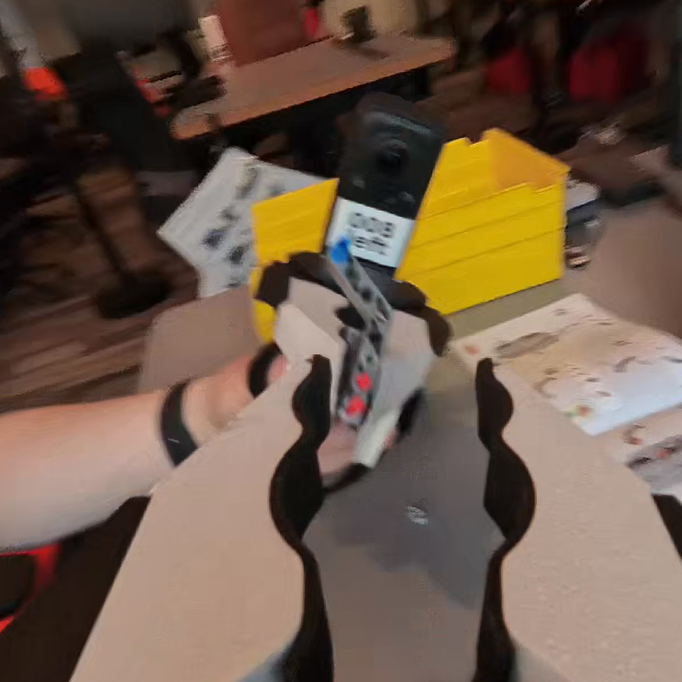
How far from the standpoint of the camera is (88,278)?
12.073 feet

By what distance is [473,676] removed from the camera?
0.891 feet

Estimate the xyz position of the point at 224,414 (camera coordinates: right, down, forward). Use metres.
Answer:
(-0.062, 0.044, 0.352)

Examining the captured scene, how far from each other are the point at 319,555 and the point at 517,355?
0.749 ft

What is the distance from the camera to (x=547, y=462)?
0.313ft

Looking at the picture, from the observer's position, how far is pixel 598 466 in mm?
94

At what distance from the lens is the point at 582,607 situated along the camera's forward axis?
0.227 feet

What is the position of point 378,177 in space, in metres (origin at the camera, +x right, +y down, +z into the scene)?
(0.021, -0.076, 0.320)

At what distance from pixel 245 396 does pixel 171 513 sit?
0.240 meters

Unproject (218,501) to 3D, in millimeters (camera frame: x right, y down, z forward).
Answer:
(-17, 24, 93)

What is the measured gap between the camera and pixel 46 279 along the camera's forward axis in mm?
3847

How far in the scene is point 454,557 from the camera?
33.7cm

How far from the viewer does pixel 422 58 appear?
1707 mm

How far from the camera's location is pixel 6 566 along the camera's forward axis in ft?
1.988
